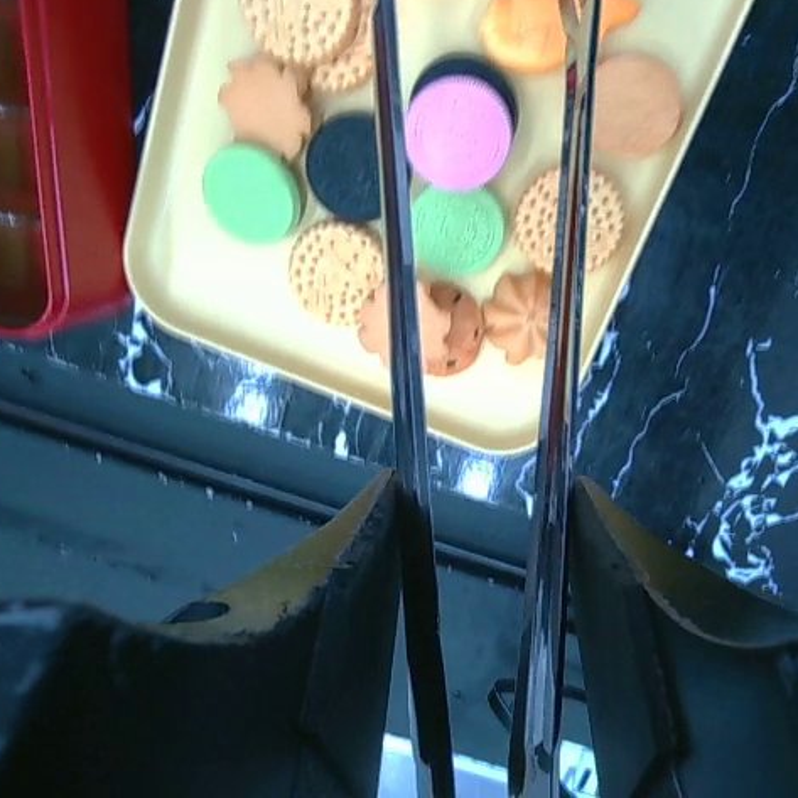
With x increasing toward the image's left edge, which of the thin shiny metal strip @ (429, 712) or the orange flower-shaped cookie @ (260, 97) has the larger x?
=> the orange flower-shaped cookie
Which gripper side, left or right, should face away from the black cookie @ (343, 149) for a sideways push, as the camera sees it?
=> right
With x increasing rightward in the image, would sorting the list [the orange flower-shaped cookie @ (260, 97), the thin shiny metal strip @ (429, 712)] by descending x leave it unchanged?
=> no
Would the yellow tray @ (220, 292) have to move rightward in the picture to reach its centre?
=> yes
To get the thin shiny metal strip @ (429, 712) sharp after focusing on the orange flower-shaped cookie @ (260, 97), would the focus have to move farther out?
=> no
